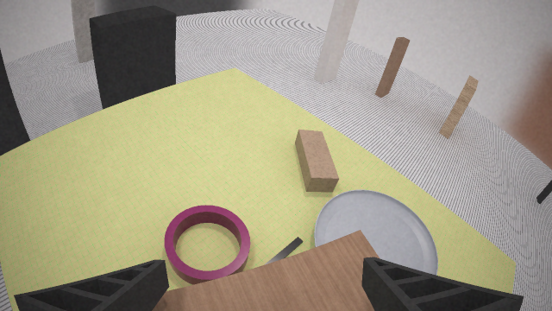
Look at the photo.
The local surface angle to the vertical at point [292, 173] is 90 degrees.
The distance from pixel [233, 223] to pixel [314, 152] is 17.5cm.
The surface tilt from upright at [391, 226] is 90 degrees.
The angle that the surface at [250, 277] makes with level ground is 0 degrees.
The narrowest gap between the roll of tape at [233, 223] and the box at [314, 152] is 11.8cm.
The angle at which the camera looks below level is 41 degrees.
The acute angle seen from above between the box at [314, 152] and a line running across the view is 84 degrees.
